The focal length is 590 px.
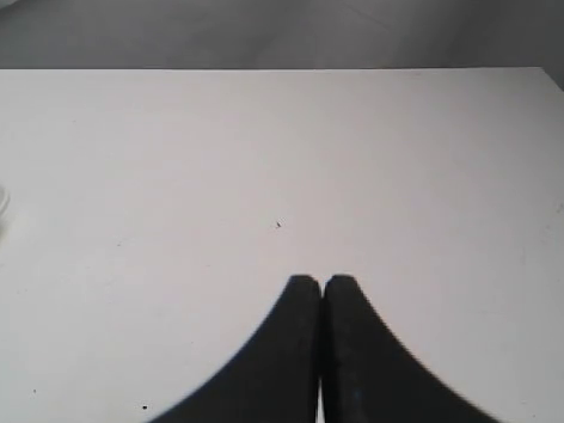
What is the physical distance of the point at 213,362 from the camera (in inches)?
13.34

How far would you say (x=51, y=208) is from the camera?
0.460 metres

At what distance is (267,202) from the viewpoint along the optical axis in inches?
18.22

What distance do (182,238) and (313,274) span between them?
10.1 centimetres

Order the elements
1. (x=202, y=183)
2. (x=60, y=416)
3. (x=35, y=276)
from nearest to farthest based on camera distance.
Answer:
(x=60, y=416) → (x=35, y=276) → (x=202, y=183)

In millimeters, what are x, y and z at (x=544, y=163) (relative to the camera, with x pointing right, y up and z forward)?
(230, 42, 506)

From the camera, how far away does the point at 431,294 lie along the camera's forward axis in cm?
37.8

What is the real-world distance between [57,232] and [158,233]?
0.071 meters

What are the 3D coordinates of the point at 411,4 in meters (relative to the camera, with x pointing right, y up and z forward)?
(0.193, 0.309, 0.859)

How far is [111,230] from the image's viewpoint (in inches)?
17.22

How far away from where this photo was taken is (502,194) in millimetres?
468

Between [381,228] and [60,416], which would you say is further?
[381,228]

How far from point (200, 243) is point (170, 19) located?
56.4cm

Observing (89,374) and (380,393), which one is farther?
(89,374)

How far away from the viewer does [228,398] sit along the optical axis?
0.237 ft

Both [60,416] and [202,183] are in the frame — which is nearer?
[60,416]

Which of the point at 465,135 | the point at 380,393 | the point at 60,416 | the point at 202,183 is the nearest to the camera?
the point at 380,393

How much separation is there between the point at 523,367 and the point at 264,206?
218 millimetres

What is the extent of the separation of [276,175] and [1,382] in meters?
0.251

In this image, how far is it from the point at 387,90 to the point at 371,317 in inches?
22.16

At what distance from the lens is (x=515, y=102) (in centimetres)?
60.4

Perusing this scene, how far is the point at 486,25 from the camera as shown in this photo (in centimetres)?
87.0

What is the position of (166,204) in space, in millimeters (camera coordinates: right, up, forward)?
(-89, 5, 463)
